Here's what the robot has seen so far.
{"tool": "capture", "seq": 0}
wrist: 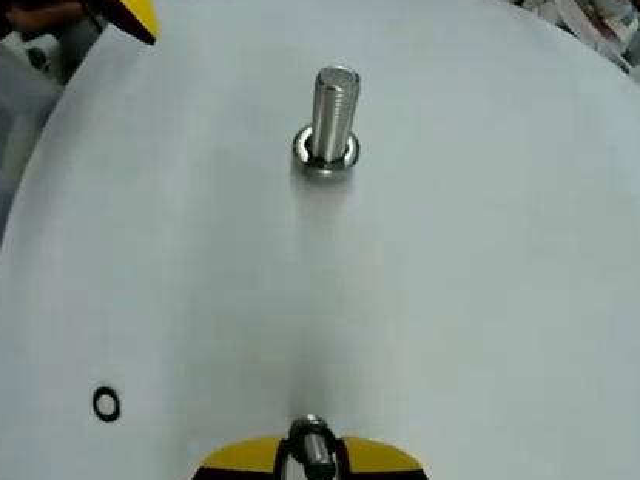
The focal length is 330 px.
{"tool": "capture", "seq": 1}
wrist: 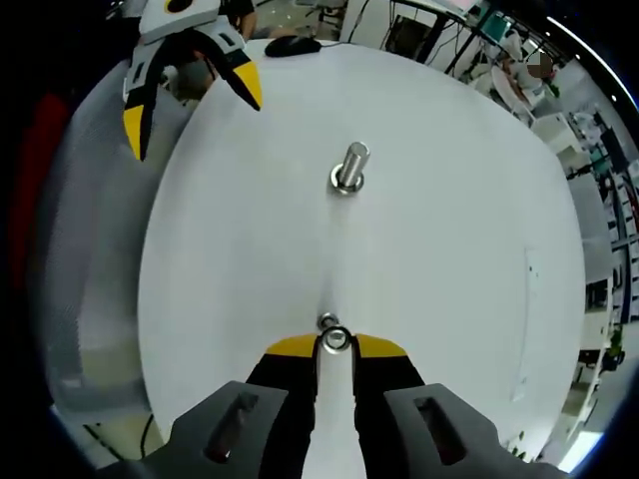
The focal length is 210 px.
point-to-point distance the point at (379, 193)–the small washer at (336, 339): 167 millimetres
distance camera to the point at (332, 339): 123 millimetres
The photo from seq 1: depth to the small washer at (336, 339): 124 millimetres
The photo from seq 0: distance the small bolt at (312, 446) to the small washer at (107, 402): 108 millimetres
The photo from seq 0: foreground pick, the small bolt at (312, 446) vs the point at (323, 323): the small bolt at (312, 446)
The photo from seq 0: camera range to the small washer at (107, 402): 126 millimetres
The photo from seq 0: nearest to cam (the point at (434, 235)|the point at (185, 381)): the point at (185, 381)
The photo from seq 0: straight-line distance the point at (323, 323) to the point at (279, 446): 72 millimetres
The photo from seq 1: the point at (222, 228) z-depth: 200 millimetres
